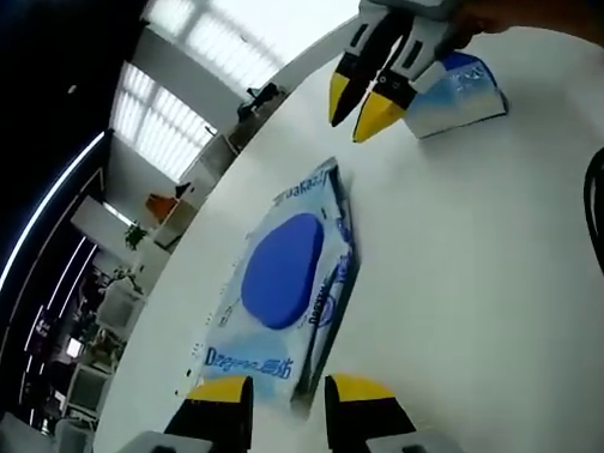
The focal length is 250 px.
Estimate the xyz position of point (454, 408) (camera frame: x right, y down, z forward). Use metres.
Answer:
(0.069, 0.076, 0.074)

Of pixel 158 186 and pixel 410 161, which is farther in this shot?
pixel 158 186

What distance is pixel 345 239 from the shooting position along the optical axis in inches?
7.43

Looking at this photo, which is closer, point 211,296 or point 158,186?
point 211,296

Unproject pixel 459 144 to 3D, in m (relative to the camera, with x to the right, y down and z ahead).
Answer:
(0.132, -0.074, 0.177)

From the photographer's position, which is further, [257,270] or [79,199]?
[79,199]

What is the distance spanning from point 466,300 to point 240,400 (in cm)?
11.6

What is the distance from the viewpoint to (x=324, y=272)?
185 millimetres

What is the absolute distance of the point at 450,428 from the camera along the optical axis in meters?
0.069

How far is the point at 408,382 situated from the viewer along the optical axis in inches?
3.89

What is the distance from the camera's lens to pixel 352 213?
8.72 inches

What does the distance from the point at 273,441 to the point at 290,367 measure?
5.6 centimetres

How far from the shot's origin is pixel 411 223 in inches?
6.56

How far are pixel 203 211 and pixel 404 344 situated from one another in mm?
786

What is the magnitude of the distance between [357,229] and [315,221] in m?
0.040

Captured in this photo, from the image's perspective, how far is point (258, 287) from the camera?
0.707 ft

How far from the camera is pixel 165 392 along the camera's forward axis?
252 millimetres
